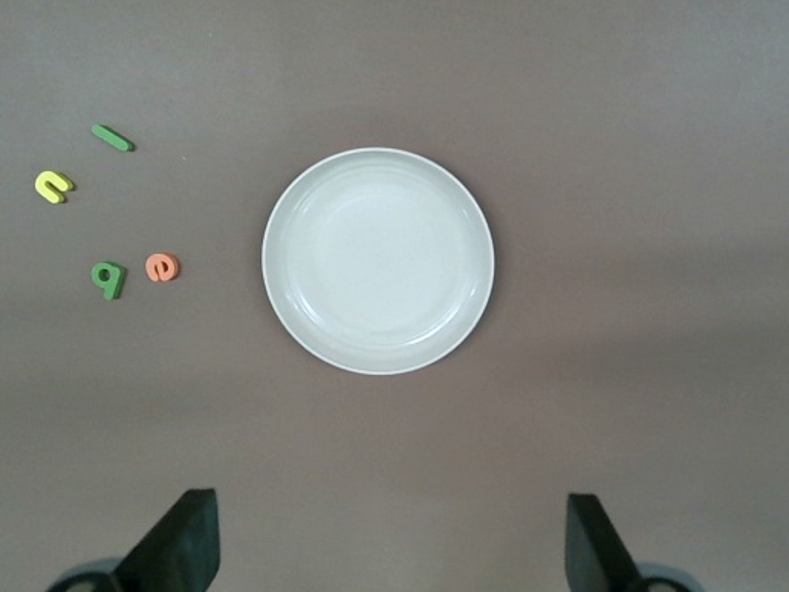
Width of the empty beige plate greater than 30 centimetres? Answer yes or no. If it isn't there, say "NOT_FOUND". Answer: no
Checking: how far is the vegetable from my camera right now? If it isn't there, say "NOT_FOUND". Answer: NOT_FOUND
